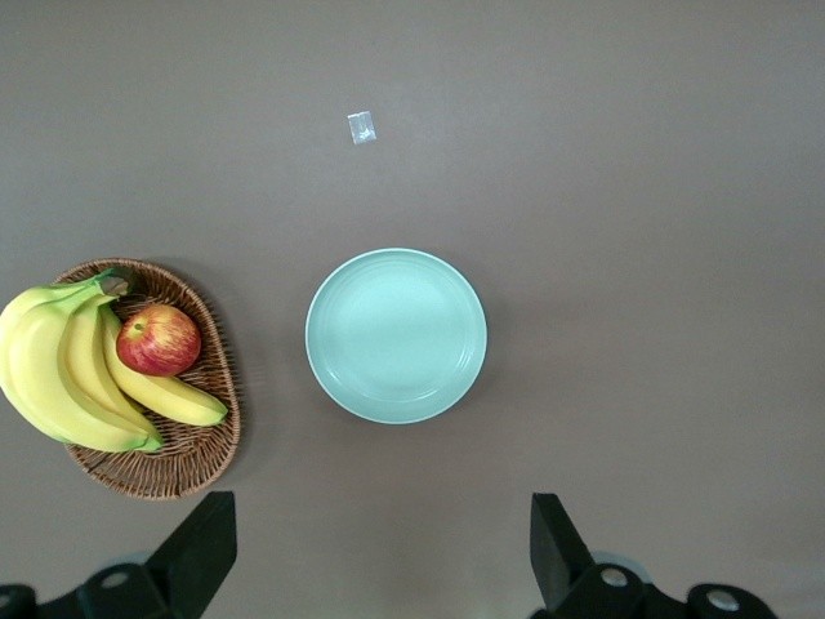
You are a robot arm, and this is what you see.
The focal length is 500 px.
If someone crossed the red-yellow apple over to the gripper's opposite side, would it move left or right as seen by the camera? right
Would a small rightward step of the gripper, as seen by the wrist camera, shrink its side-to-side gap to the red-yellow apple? no
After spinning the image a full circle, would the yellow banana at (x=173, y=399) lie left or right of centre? left
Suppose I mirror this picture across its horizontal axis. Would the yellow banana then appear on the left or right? left
